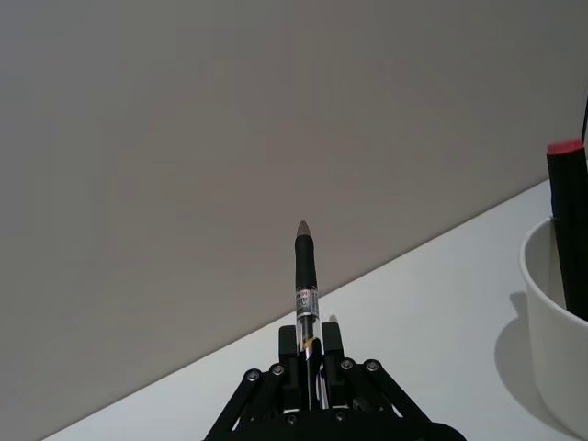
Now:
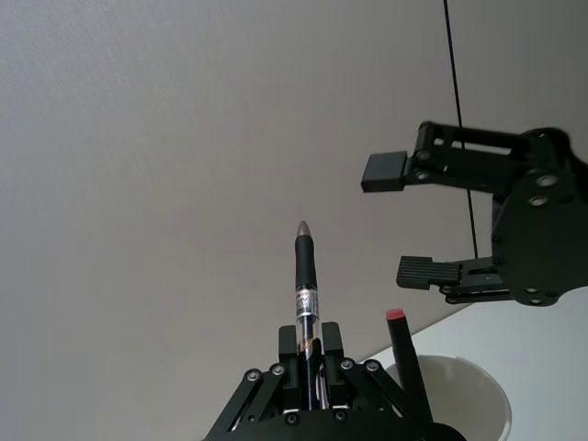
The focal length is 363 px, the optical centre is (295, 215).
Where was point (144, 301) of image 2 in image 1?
[175, 160]
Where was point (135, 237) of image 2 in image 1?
[153, 62]
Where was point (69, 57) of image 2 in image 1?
out of view
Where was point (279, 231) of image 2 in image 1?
[353, 58]
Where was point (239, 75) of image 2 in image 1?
out of view
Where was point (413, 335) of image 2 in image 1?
[497, 206]
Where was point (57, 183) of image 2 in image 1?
out of view
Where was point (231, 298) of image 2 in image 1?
[288, 156]
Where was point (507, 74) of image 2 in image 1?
out of view
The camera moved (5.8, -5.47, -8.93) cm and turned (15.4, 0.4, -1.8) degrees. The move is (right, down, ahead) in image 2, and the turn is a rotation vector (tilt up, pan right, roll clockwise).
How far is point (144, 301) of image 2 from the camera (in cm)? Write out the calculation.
Match in image 1: (175, 160)
Lens distortion: small
Corrected for the turn = (175, 160) rotated by (-15.4, -0.4, 1.8) degrees = (173, 254)
Disparity in y = 254 - 301 = -47 px
Pixels from centre = 254 - 215 = 39 px
Depth = (focal length * move down - pixels from centre * move ahead) / disparity = (363 * (-5.47) - 39 * (-8.93)) / (-47) = (-1985.61 - (-348.27)) / (-47) = -1637.34 / (-47) = 34.8 cm
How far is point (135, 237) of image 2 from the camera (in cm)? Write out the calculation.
Match in image 1: (153, 62)
Lens distortion: small
Corrected for the turn = (153, 62) rotated by (-15.4, -0.4, 1.8) degrees = (164, 163)
Disparity in y = 163 - 237 = -74 px
Pixels from centre = 163 - 215 = -52 px
Depth = (focal length * move down - pixels from centre * move ahead) / disparity = (363 * (-5.47) - (-52) * (-8.93)) / (-74) = (-1985.61 - 464.36) / (-74) = -2449.97 / (-74) = 33.1 cm
